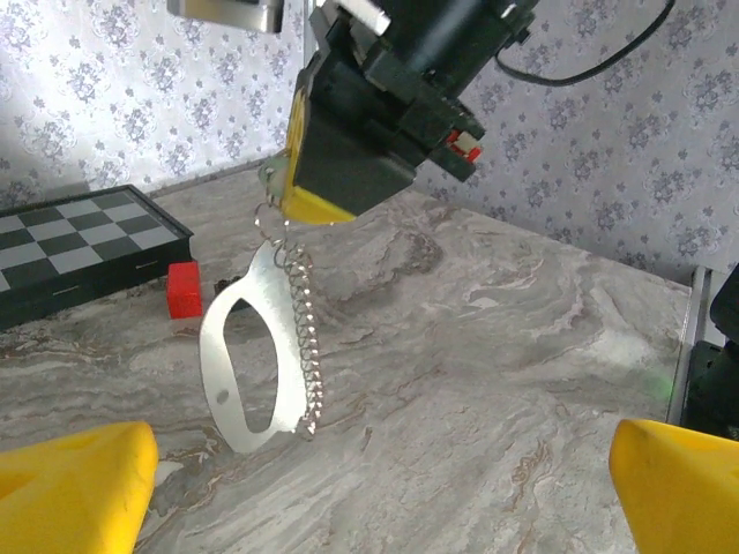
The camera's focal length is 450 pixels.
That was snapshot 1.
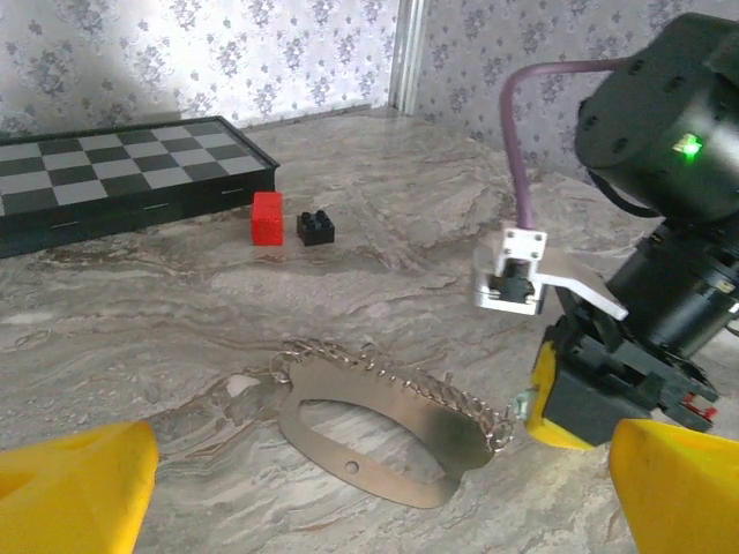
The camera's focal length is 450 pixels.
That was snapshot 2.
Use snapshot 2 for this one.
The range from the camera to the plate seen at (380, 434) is 0.296 m.
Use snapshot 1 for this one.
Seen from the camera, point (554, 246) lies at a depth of 0.664 m.
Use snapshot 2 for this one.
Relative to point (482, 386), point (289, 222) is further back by 0.159 m.
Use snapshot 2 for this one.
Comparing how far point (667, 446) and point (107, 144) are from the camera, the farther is point (107, 144).
